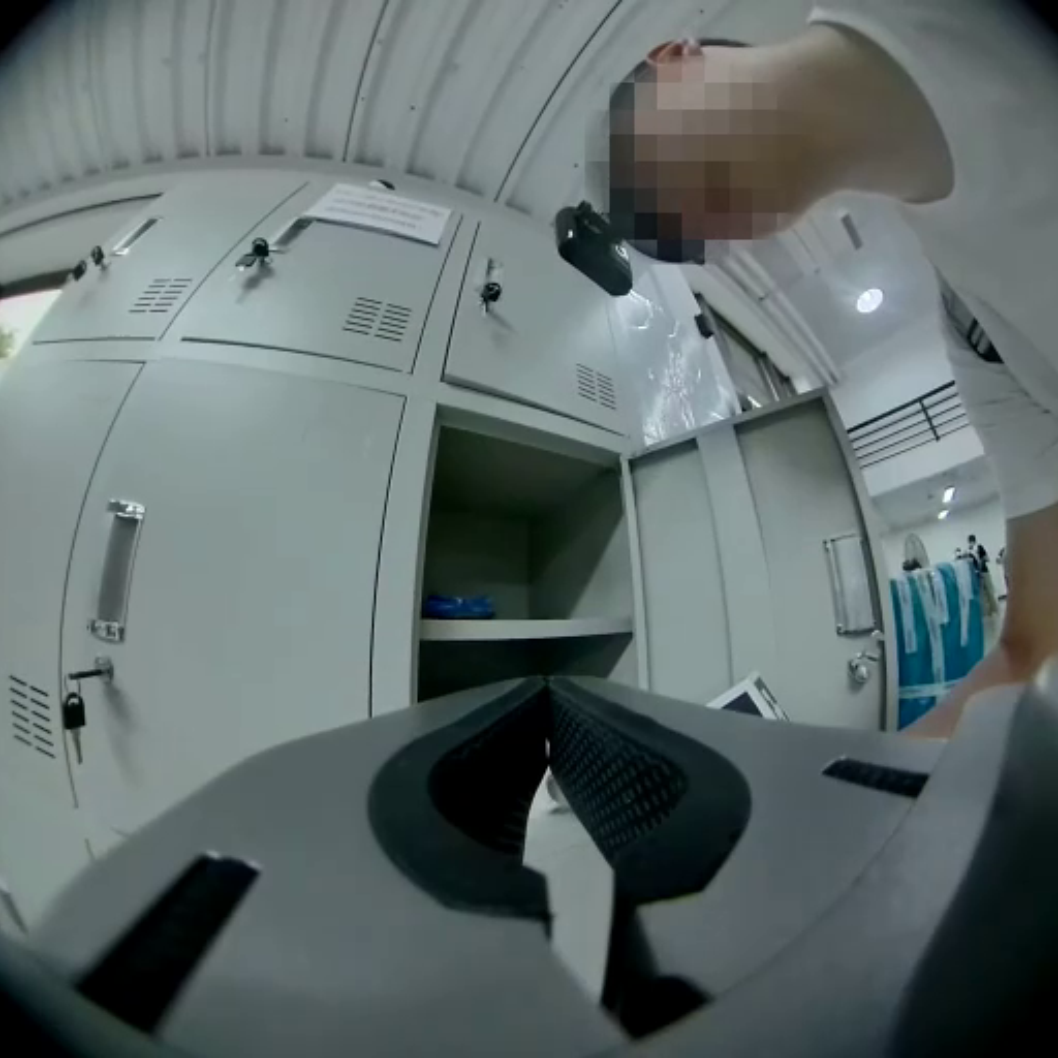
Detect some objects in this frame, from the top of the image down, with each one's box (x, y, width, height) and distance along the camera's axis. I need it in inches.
grey metal locker: [444, 217, 180, 217]; 14.9 in
clear plastic sheet: [612, 254, 128, 192]; 25.5 in
blue object: [422, 595, 74, 25]; 16.3 in

